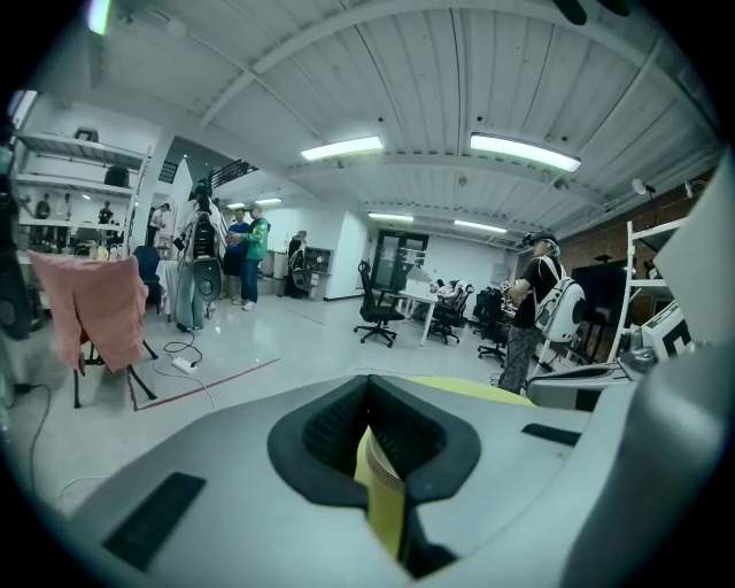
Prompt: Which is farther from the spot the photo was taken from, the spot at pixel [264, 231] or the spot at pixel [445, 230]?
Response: My answer is the spot at pixel [445, 230].

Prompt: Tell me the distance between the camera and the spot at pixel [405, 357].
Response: I'd estimate 2.19 metres.

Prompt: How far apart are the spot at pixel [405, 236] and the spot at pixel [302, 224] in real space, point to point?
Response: It's about 3.17 metres.

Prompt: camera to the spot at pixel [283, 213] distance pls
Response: 4.82 metres or so.

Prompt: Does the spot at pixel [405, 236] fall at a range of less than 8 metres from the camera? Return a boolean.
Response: true

